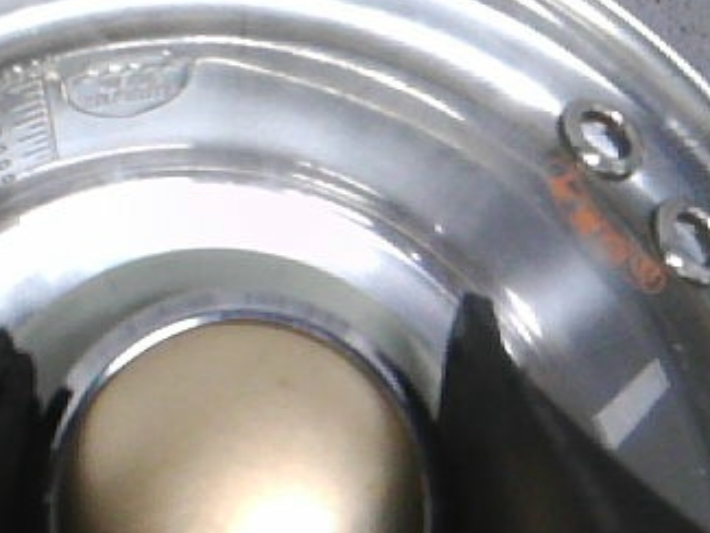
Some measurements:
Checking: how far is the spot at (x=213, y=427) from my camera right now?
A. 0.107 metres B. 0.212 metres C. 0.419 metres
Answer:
A. 0.107 metres
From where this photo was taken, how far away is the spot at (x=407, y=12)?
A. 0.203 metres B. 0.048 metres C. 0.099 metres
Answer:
A. 0.203 metres
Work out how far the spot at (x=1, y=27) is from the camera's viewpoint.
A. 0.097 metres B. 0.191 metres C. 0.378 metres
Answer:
B. 0.191 metres
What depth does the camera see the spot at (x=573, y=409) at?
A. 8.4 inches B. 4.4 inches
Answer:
A. 8.4 inches
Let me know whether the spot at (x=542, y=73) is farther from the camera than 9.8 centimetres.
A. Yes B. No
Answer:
A. Yes
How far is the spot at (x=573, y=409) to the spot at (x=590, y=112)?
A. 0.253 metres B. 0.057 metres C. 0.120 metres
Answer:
B. 0.057 metres
